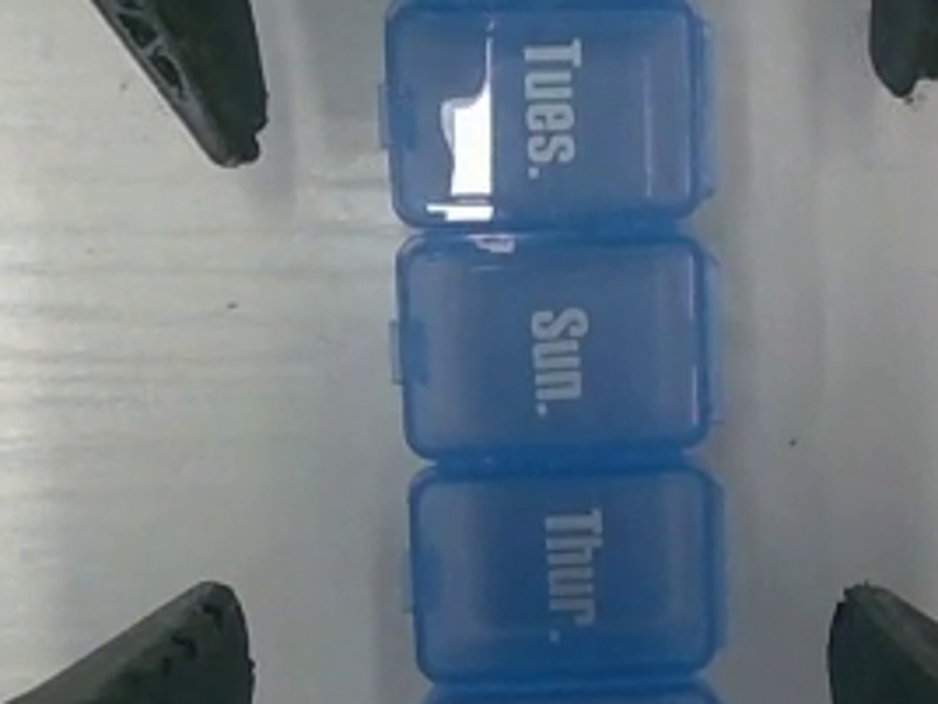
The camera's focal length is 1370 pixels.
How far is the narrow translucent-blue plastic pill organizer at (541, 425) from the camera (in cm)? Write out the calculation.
Real size: about 3.9 cm
Edges: (405, 429), (713, 421)
Apparent size = sqrt((713 - 405)^2 + (429 - 421)^2) = 308 px
Depth = focal length * real size / apparent size = 1370 * 3.9 / 308 = 17.3 cm
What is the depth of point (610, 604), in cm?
17.4
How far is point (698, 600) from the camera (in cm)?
17.6
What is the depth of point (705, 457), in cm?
19.4
